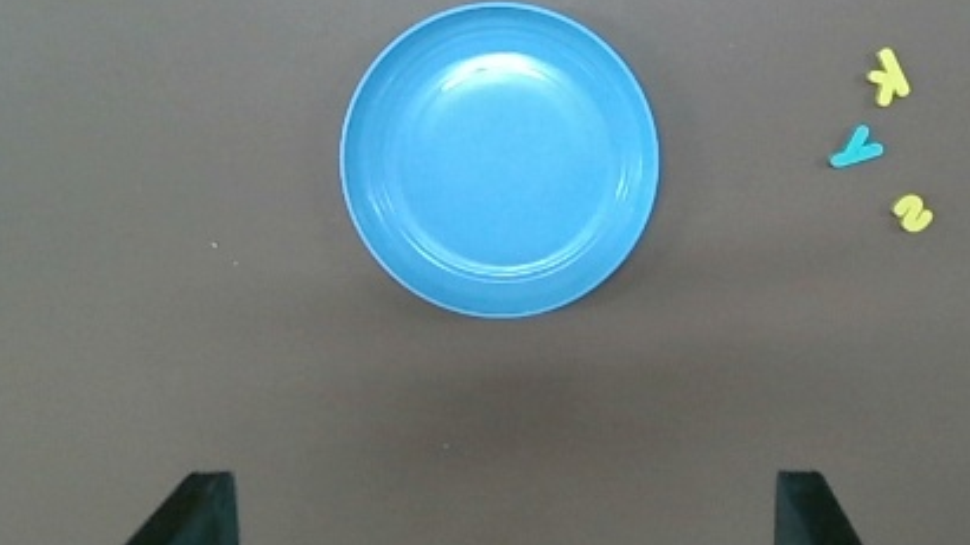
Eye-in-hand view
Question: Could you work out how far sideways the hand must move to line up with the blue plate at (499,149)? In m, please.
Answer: 0.034 meters left

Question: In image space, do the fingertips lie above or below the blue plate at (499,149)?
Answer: below

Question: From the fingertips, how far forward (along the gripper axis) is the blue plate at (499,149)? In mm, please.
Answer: 425 millimeters

